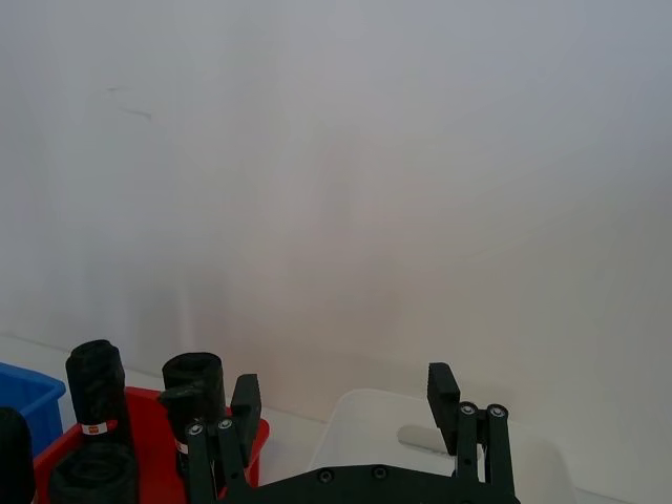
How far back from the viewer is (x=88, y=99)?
0.463m

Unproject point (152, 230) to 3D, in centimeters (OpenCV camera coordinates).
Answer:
(-21.9, -2.7, 49.8)

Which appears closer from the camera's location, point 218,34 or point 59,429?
point 218,34

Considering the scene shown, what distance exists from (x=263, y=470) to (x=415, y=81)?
42.6cm

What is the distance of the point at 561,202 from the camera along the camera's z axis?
36.0 cm

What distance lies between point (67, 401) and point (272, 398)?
0.264 m

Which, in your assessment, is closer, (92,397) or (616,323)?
(92,397)

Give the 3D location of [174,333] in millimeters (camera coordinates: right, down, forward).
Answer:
(-210, 106, 542)

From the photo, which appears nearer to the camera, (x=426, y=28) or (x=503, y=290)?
(x=426, y=28)

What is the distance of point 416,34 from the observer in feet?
1.152

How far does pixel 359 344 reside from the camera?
0.468 metres

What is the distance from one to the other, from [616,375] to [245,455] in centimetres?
40.3

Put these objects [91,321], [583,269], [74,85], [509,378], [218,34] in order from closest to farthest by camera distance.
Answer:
[583,269]
[218,34]
[509,378]
[74,85]
[91,321]

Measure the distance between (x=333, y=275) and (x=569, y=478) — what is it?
10.62 inches

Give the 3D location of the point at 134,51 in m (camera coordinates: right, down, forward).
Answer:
(-0.209, -0.211, 0.430)

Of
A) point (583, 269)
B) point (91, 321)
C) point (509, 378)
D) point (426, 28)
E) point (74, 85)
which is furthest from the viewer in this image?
point (91, 321)

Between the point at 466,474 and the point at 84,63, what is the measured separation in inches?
20.87

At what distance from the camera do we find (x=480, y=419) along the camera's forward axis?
14.0cm

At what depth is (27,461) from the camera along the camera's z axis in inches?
10.92

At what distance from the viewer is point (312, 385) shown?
0.506 metres

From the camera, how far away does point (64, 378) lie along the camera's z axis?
22.24 inches

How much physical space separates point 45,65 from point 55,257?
0.245 m

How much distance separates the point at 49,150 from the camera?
1.645ft
